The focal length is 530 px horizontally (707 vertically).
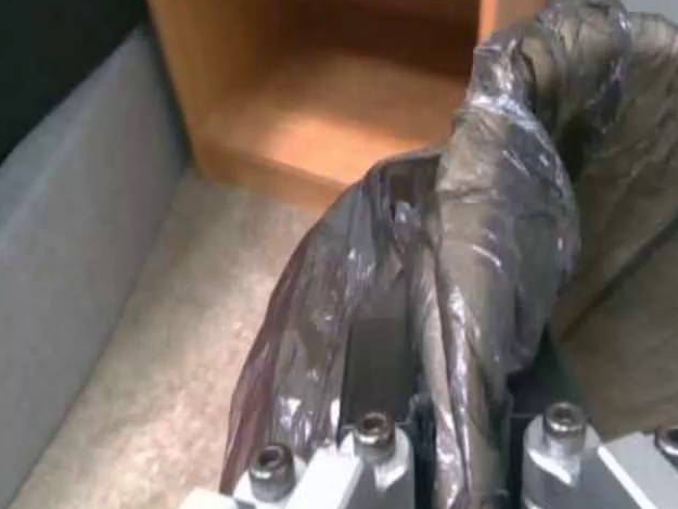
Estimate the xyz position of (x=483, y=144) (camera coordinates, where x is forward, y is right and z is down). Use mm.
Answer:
(136, 37, -21)

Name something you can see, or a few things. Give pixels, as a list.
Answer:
- dark bag (483, 247)

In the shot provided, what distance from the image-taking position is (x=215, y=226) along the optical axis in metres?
0.737

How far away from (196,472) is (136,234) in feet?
0.788

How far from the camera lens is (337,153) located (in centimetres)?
69.8

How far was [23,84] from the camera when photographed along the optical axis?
53.1cm

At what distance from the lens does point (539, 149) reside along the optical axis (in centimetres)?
13.7

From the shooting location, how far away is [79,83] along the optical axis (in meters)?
0.585

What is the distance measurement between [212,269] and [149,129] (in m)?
0.145

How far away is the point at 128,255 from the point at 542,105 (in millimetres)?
591

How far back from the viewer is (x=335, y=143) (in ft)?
2.324

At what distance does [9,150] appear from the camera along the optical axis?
531 millimetres

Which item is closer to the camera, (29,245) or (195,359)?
(29,245)

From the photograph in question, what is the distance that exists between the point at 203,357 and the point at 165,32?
28.8cm

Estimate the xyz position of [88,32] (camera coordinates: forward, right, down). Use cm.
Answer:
(58.2, -25.4, -17.0)

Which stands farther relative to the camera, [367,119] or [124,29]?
[367,119]

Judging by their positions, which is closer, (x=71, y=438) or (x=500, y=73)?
(x=500, y=73)

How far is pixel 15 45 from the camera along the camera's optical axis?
1.694ft
